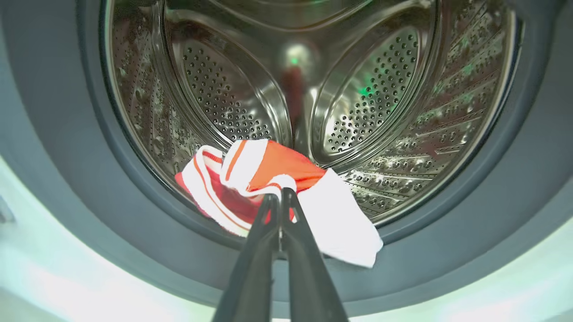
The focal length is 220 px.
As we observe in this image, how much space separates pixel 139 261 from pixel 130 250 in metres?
0.011

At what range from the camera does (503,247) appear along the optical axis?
132 mm

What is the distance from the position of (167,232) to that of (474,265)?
23.4 centimetres

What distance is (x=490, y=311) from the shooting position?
15.7 cm

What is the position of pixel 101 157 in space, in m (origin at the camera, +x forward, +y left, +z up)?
(0.149, 0.129, 0.000)

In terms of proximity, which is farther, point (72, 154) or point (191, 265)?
point (191, 265)

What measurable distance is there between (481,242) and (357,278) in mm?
102

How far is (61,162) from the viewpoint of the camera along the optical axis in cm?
11.4

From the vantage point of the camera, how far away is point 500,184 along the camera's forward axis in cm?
14.8

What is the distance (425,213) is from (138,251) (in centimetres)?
23.9

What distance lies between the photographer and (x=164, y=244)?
0.573 feet

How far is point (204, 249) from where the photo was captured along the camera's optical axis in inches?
7.84

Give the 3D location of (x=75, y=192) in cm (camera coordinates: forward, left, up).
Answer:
(12.1, 12.1, -2.0)

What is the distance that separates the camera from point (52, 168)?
0.108 meters

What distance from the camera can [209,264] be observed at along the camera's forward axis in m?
0.192

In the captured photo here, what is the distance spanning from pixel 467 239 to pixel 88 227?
25.7 cm

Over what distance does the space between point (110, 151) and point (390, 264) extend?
0.250 m

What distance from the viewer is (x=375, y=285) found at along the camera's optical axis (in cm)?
18.8

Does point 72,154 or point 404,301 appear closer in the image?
point 72,154

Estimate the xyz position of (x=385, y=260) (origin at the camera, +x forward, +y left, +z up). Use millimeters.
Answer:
(199, -92, -95)

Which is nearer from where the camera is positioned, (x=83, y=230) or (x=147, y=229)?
(x=83, y=230)
